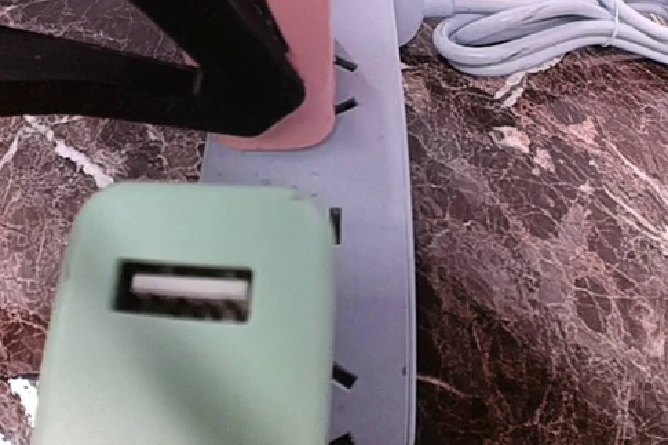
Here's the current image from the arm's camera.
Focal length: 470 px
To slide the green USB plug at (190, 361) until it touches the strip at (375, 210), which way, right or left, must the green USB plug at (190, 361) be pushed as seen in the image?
right

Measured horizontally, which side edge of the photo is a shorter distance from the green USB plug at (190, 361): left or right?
left

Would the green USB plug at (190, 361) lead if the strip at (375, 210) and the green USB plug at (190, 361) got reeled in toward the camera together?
yes

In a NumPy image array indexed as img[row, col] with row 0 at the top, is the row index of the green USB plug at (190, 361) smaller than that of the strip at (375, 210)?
no

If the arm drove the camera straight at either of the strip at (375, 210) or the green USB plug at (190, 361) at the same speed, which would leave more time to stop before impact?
the strip

